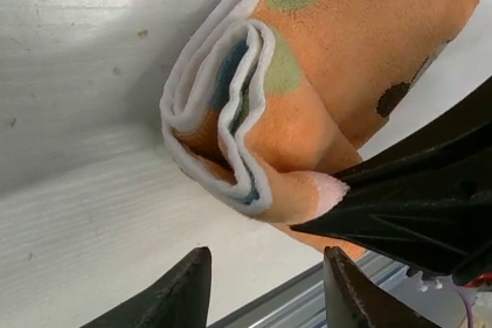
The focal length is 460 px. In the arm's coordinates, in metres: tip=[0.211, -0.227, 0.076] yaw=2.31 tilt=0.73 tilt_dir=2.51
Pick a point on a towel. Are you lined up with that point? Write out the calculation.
Towel: pixel (347, 54)
Spot straight below the gripper: (163, 152)
Offset right in the image ≈ 0.094 m
Offset up in the image ≈ 0.019 m
Image right, in the arm's axes = (cos(yaw), sin(yaw)) = (cos(2.31), sin(2.31)) = (-0.674, 0.739)
Image up, in the arm's axes = (-sin(yaw), cos(yaw)) = (-0.739, -0.674)
Move = offset right × image right + offset up × image up = 0.094 × (-0.674, 0.739) + 0.019 × (-0.739, -0.674) = (-0.077, 0.057) m
Goal = tip + move = (0.211, -0.227) + (-0.077, 0.057) = (0.134, -0.170) m
Length of the move = √((-0.077)² + 0.057²) = 0.096 m
Lined up (within 0.02 m)? 0.096 ≥ 0.02, so no
